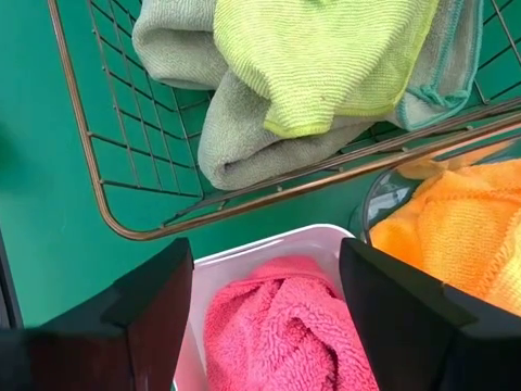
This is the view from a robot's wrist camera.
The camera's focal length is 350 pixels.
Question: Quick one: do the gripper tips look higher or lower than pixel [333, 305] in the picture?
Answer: higher

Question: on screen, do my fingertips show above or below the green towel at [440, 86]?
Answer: below

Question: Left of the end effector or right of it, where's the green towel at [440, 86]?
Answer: right

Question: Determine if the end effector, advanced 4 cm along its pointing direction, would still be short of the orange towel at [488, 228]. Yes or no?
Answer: yes

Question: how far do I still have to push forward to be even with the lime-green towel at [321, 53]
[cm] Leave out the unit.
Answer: 9.5

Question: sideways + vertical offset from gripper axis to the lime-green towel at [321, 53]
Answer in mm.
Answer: right by 32, up by 61

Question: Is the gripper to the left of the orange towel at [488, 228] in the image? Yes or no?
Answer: yes

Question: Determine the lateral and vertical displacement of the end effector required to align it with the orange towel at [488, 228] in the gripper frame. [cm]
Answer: right by 11.6, down by 2.1

